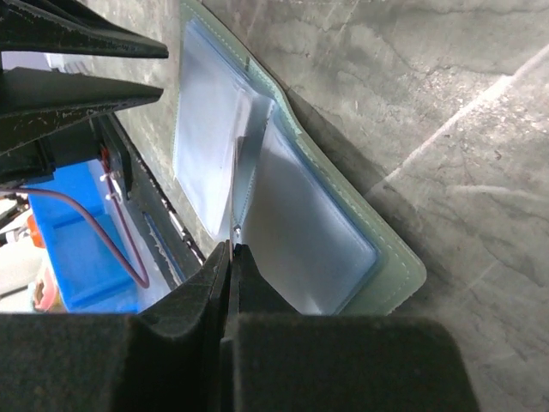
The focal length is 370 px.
(1) Tell me how far into the scene the point at (485,270) sits, measured from the camera. (Unit: centimetres) No need to be exact.
Solution: 9
(2) Which of these two is further from the camera: the point at (527,341), the point at (300,79)?
Solution: point at (300,79)
(3) Can you tell if the point at (261,35) is closer to the camera than the point at (533,178)? Yes or no?
Solution: no
(4) Is it the point at (534,375) or the point at (136,240) that's closer to the camera?
Solution: point at (534,375)
(5) Measure the point at (300,79) to the point at (527,341), straight line. (Unit: centimetres) No need to be exact.
Solution: 10
